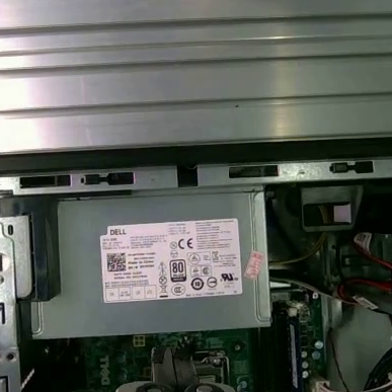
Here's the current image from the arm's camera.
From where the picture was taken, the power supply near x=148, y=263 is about 22.2cm away.
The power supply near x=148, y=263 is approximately 10.5cm in width.
